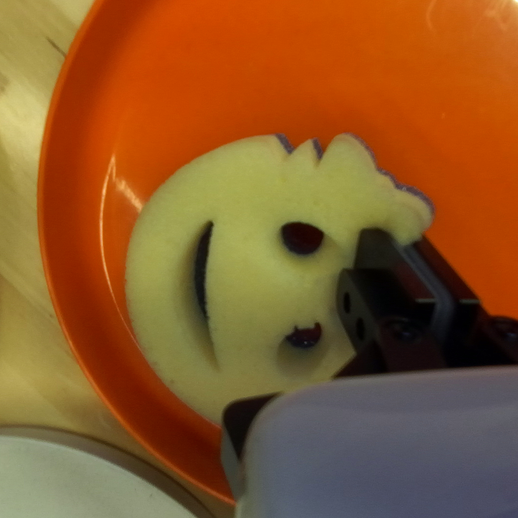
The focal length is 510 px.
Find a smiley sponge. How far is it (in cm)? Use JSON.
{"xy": [250, 223], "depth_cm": 16.2}
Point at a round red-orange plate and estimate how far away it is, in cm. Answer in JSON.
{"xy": [487, 88], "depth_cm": 18.0}
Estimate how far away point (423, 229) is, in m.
0.145
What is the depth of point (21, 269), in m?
0.239
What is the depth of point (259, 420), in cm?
7.7
